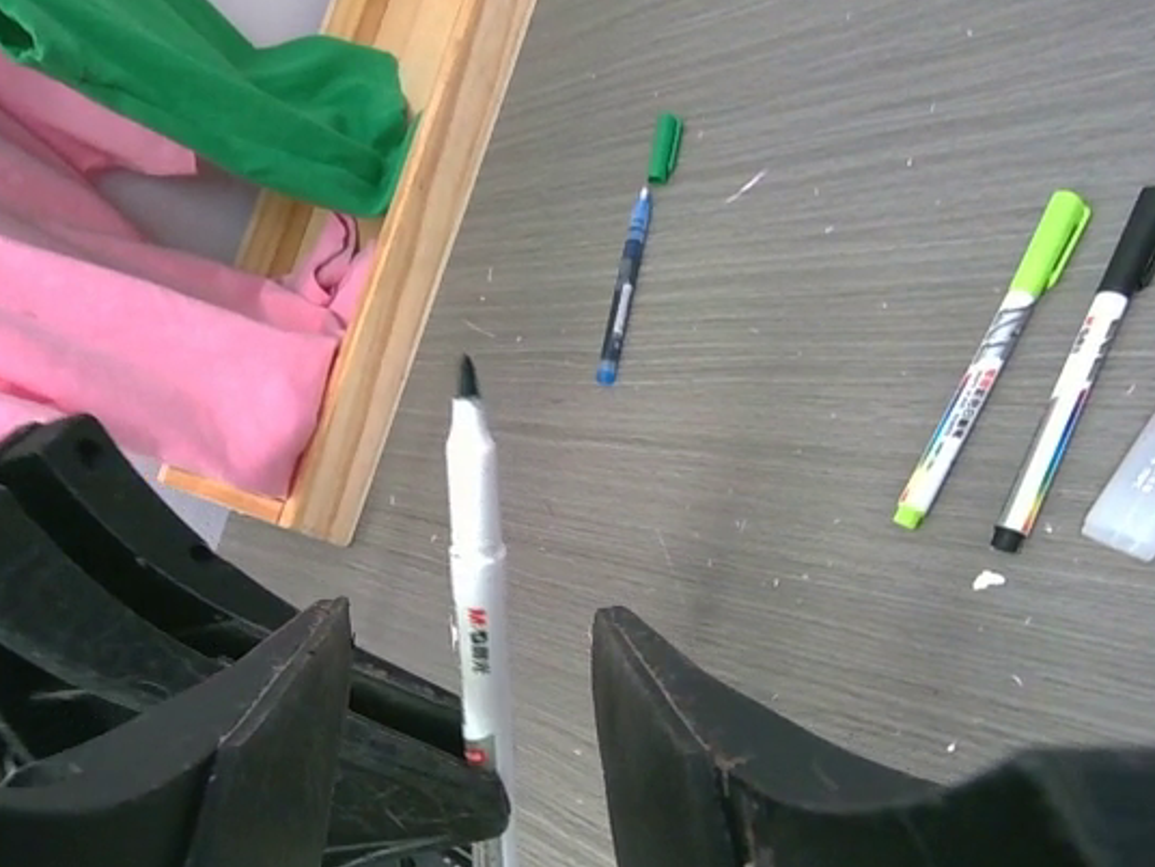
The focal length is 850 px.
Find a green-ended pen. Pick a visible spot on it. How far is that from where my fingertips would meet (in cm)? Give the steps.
Where the fingertips would meet: at (469, 622), depth ≈ 14.9 cm
Green-ended pen: at (1065, 214), depth ≈ 31.8 cm
Forward = object depth − fingertip depth = 31.8 − 14.9 = 16.9 cm
Right of the fingertips ≈ 22.4 cm
Down from the fingertips ≈ -13.4 cm
Total distance = √(forward² + right² + down²) = √(16.9² + 22.4² + (-13.4)²) = 31.1 cm
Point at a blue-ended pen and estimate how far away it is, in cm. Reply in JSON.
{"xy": [630, 264], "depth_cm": 47.4}
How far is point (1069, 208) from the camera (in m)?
0.317
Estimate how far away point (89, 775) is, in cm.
7.2
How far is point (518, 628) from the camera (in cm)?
46.4
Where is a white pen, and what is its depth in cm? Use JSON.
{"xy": [477, 689], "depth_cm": 16.8}
